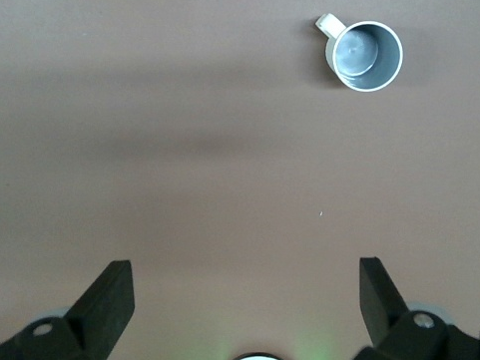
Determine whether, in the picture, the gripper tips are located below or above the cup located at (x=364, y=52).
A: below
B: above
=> A
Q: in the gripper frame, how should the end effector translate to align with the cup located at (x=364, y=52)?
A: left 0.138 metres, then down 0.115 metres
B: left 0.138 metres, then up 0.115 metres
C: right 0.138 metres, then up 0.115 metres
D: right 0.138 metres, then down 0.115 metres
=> C
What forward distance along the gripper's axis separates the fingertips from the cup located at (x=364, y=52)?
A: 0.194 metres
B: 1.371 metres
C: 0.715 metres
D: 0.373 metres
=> D
